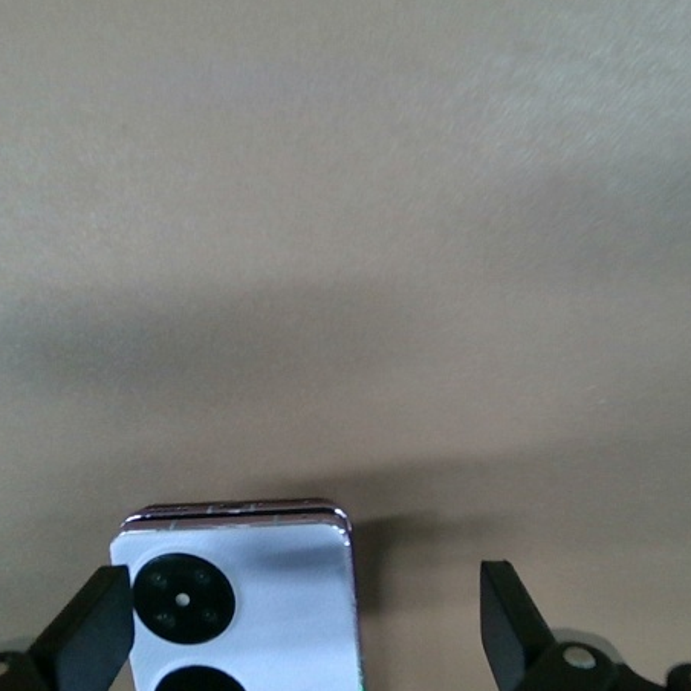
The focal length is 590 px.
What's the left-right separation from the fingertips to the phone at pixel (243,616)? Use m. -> Something like 0.020m to the left.
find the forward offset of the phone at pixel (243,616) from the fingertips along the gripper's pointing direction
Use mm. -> Roughly 10mm ahead of the tips.
